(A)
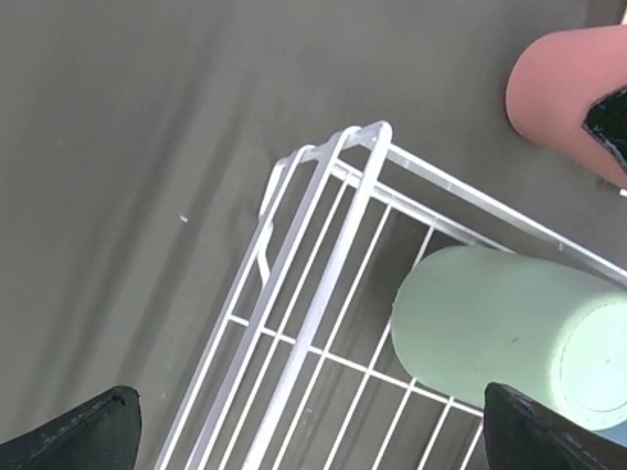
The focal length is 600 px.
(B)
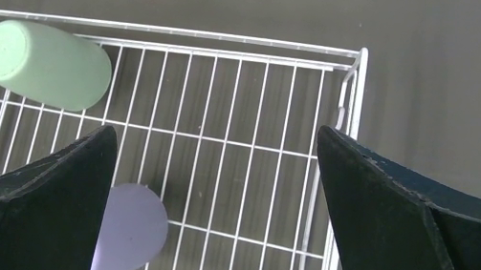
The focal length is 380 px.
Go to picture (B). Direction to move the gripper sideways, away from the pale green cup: right.
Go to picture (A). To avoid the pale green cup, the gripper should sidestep left.
